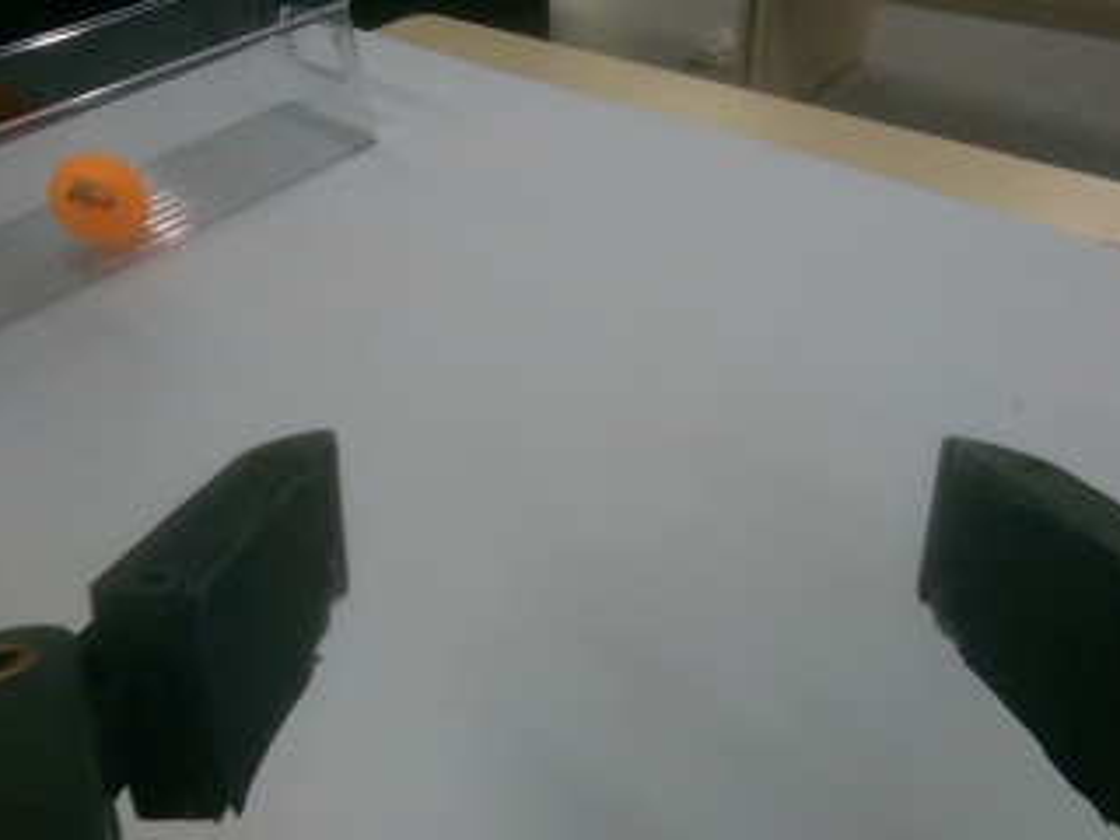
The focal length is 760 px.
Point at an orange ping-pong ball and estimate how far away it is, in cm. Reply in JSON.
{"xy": [96, 187], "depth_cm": 33.0}
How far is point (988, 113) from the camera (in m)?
1.827
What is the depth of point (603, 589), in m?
0.214
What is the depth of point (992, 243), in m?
0.320
